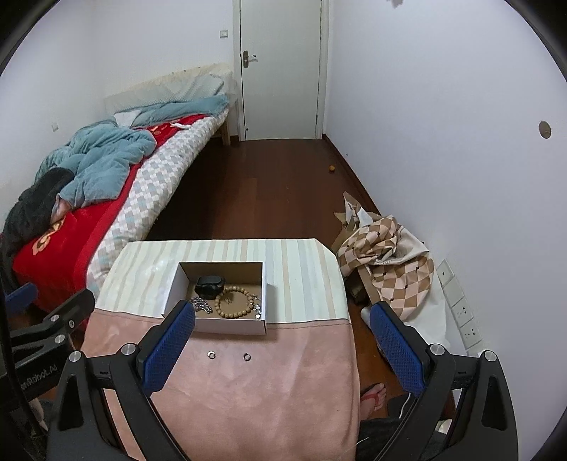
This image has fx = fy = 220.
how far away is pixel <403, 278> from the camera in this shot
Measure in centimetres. Roughly 70.0 centimetres
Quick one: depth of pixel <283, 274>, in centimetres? Roughly 46.0 centimetres
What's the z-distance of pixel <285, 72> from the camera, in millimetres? Roughly 1670 millimetres
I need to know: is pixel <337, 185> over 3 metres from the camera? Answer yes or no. No
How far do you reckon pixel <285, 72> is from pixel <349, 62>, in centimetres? Roughly 74.6 centimetres
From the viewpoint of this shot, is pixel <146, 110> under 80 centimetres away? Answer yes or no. No
